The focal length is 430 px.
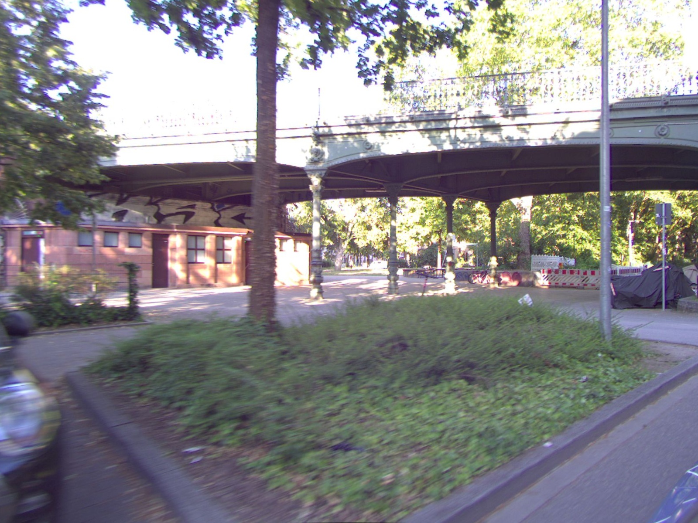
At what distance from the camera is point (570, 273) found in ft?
81.6

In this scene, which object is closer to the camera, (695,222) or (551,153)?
(551,153)

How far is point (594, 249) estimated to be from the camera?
123 feet

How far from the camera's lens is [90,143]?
8802 millimetres

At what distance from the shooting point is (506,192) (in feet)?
79.7

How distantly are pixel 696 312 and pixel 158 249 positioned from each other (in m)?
19.8

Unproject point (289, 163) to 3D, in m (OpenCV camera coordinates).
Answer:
(-2.26, -3.55, 16.30)

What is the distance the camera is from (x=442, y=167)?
18.4 metres

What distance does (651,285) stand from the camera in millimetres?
13605

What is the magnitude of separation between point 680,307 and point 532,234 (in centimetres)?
2087

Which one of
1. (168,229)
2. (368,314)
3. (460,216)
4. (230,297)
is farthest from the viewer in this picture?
(460,216)

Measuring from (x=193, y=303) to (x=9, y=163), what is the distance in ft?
19.9

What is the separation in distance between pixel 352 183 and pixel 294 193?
552 cm

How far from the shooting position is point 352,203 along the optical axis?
60313 millimetres

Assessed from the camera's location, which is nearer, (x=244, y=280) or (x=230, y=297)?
(x=230, y=297)

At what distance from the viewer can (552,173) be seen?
2068cm

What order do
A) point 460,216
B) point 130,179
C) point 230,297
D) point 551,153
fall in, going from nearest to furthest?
point 230,297 < point 551,153 < point 130,179 < point 460,216

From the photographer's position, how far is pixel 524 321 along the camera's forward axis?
20.1 feet

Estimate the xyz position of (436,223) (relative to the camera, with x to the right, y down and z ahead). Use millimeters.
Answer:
(9898, -4197, 49088)

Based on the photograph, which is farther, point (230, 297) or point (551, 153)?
point (551, 153)

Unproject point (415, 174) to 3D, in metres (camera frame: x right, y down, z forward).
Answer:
(2.88, -3.64, 18.65)

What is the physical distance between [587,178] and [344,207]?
41.2 metres

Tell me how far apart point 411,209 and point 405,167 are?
3693 cm
